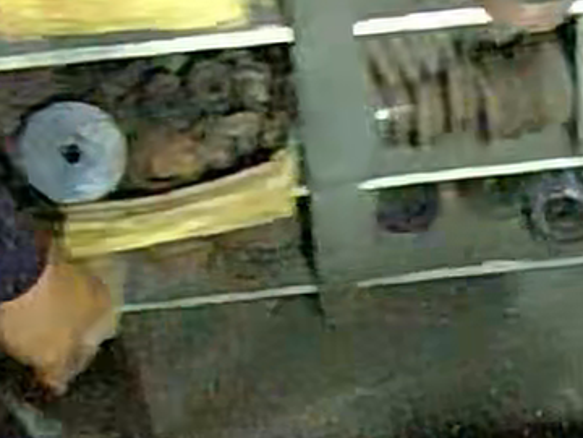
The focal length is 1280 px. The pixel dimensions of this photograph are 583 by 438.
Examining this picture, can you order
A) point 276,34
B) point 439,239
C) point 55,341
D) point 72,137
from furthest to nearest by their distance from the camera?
point 439,239 → point 72,137 → point 276,34 → point 55,341

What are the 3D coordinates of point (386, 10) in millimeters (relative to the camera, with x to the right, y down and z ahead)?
(63, -138, 844)

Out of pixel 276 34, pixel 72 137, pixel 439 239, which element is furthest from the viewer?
pixel 439 239

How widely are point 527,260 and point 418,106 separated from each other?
0.314m

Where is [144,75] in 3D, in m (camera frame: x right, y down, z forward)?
(-0.111, -0.109, 0.979)

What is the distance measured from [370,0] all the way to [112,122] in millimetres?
233

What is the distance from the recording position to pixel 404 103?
1.034m

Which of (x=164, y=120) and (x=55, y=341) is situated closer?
(x=55, y=341)

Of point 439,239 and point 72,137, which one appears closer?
point 72,137

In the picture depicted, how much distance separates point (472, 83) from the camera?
103.8cm

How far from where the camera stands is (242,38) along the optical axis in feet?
2.771

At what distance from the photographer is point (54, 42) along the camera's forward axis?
826 millimetres

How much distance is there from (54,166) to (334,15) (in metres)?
0.257

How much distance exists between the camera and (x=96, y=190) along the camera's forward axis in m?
0.965

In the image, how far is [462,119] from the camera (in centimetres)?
105.7

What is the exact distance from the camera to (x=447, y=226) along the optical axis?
1306mm

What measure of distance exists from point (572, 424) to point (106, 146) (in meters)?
0.692

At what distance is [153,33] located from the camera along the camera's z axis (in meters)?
0.832

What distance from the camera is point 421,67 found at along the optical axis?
102.1 cm

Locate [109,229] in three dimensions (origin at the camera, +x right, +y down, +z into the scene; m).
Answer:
(-0.141, 0.008, 1.000)

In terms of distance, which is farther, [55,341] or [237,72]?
[237,72]

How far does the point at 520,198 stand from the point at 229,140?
1.379ft

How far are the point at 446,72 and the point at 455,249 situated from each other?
31.1cm
